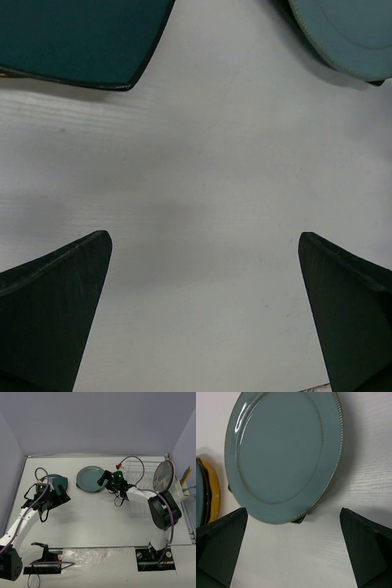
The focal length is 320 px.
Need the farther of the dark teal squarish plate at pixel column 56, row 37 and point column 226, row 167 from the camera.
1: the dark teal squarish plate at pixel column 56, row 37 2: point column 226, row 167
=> 2: point column 226, row 167
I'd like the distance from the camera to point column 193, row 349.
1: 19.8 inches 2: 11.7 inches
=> 2: 11.7 inches
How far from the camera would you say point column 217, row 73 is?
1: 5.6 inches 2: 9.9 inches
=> 2: 9.9 inches
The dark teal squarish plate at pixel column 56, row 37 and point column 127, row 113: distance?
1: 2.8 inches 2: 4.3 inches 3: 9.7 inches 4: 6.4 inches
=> 1: 2.8 inches
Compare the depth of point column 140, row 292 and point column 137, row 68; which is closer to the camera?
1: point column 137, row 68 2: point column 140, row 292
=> 1: point column 137, row 68
